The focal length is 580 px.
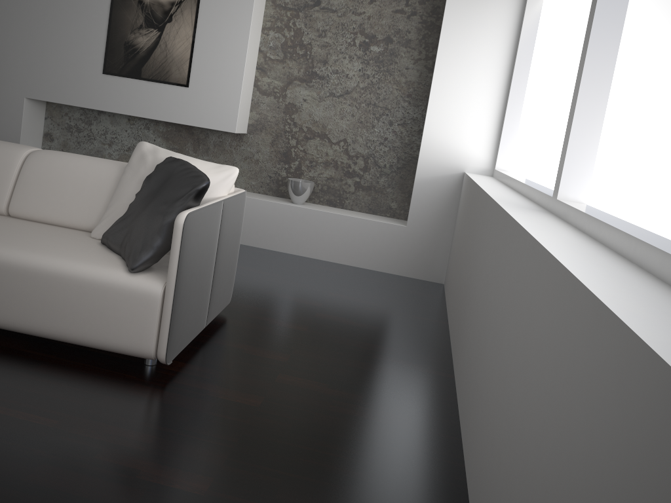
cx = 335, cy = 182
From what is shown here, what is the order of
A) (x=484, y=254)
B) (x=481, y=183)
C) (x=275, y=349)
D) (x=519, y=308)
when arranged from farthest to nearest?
(x=481, y=183)
(x=275, y=349)
(x=484, y=254)
(x=519, y=308)

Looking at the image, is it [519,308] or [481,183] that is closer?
[519,308]

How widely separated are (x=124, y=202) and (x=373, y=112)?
244cm

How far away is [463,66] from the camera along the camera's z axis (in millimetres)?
4254

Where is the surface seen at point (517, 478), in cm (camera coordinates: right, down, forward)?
(40, 65, 126)

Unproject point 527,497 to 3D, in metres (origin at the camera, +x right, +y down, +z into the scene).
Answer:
(0.39, 0.63, 1.16)

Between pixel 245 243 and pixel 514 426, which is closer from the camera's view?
pixel 514 426

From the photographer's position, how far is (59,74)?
4763 mm

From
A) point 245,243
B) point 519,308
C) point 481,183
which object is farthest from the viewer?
point 245,243

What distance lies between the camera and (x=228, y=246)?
280 cm

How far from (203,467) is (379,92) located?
134 inches

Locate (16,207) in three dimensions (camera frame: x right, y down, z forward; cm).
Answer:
(-157, 12, 284)

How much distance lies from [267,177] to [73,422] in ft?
10.2

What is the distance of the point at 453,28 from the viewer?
13.9 feet

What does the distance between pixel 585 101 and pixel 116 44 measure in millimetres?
3766

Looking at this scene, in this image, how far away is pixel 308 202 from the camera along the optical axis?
15.8 feet

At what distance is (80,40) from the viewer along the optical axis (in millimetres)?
4710

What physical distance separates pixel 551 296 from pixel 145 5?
4.22 m

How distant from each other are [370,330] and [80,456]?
173 centimetres

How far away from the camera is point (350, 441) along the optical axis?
79.1 inches

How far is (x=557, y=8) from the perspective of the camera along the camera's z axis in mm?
4125

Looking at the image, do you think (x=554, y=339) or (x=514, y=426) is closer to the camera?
(x=554, y=339)

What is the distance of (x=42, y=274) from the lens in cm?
224
